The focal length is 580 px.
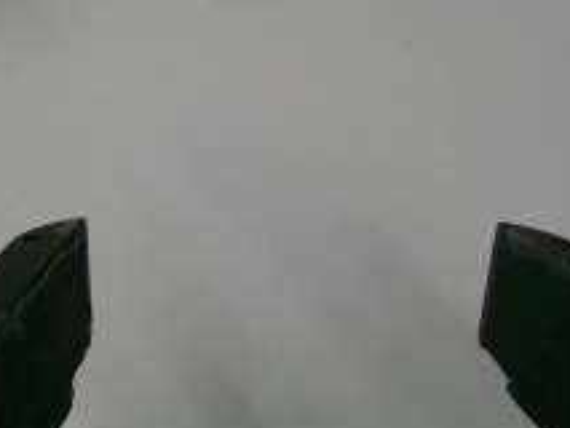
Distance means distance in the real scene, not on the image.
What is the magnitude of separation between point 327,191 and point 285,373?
71mm

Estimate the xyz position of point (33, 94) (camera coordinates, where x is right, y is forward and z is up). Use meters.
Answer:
(-0.110, 0.245, 0.052)

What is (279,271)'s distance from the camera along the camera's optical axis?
0.19 m

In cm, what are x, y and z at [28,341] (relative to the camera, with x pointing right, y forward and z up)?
(-3.2, 7.0, -1.6)

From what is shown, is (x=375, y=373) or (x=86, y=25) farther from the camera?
(x=86, y=25)

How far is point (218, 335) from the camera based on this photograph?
7.03 inches

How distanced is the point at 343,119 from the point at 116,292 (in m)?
0.11

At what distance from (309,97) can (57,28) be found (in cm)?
13.1

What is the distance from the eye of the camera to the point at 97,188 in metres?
0.21

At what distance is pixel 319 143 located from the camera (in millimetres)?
229

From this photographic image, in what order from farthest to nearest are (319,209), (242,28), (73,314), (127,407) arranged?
(242,28), (319,209), (127,407), (73,314)

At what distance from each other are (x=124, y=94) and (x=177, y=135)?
0.04 metres

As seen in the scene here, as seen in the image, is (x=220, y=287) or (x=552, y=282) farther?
(x=220, y=287)

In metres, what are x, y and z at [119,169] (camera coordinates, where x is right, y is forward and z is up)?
(-0.064, 0.219, 0.017)

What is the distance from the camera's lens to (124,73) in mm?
254

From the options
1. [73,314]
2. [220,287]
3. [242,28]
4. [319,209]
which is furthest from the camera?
[242,28]

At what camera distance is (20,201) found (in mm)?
209

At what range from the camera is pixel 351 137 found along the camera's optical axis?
0.757ft

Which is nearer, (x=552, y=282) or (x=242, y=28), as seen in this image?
(x=552, y=282)

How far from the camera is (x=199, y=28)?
10.79 inches

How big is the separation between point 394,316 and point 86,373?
0.313 ft

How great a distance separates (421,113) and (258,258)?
0.311ft

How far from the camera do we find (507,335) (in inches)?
3.83
